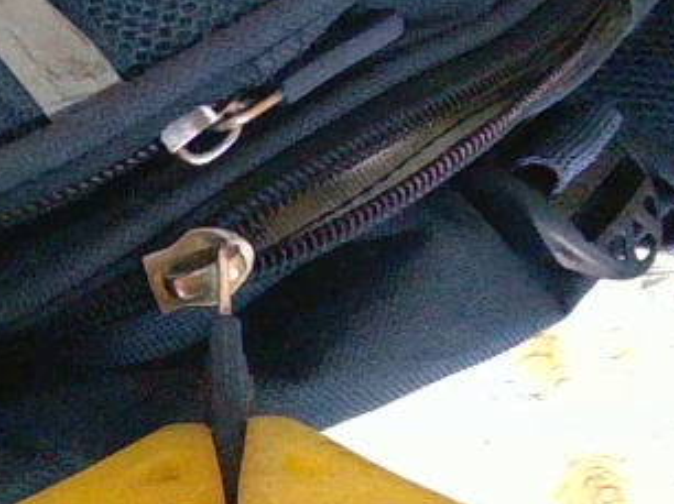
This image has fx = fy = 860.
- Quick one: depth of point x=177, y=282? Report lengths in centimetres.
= 10.3
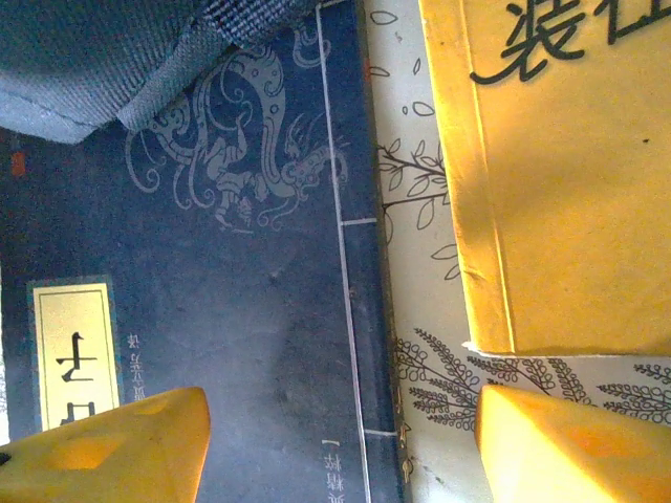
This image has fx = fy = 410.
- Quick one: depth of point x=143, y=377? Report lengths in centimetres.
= 12.0
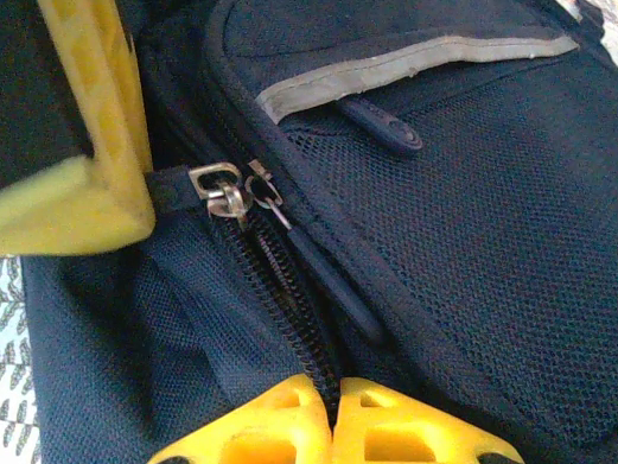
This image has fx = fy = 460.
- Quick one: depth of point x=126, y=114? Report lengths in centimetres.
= 9.0
